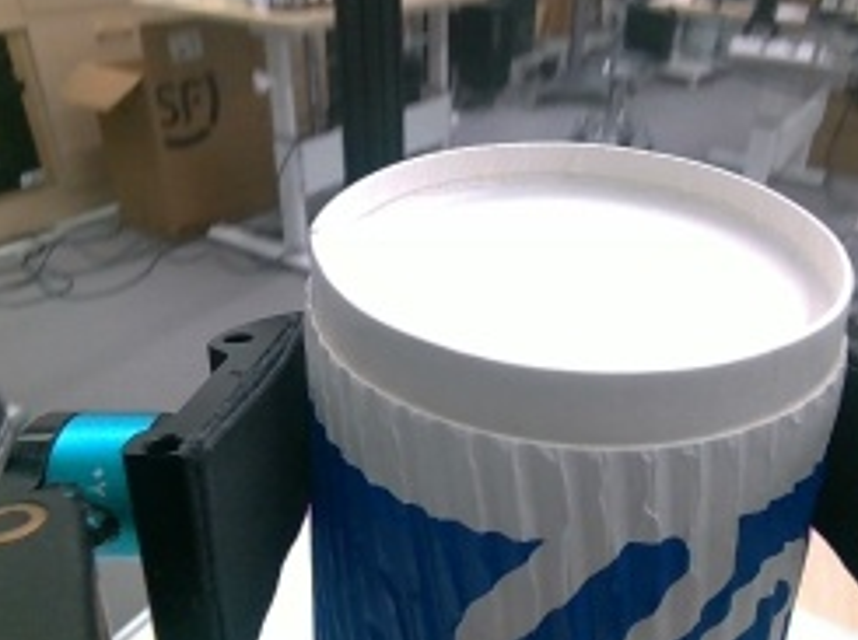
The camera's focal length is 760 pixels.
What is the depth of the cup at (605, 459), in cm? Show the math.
Real size ≈ 5.5 cm
Edge pixels: (313, 459), (817, 459)
Size in pixels = 817 − 313 = 504 px
Depth = focal length × real size / size in pixels = 760 × 5.5 / 504 = 8.3 cm
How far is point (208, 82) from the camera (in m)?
2.282
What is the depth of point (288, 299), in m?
2.145
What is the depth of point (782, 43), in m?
1.411
